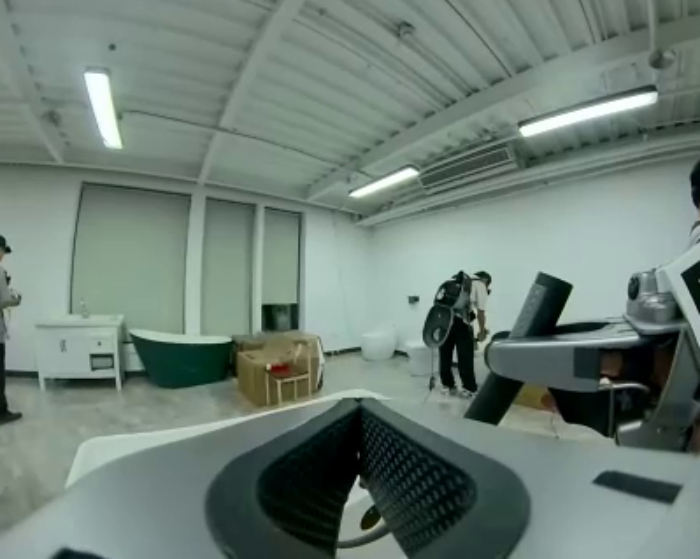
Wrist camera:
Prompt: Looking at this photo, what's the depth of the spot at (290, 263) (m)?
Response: 4.45 meters.

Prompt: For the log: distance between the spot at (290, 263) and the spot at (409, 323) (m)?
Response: 2.30 meters.

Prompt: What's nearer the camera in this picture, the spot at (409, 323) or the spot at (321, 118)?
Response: The spot at (321, 118).

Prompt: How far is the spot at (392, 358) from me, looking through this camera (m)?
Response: 4.44 meters.

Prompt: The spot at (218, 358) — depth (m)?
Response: 3.09 meters.

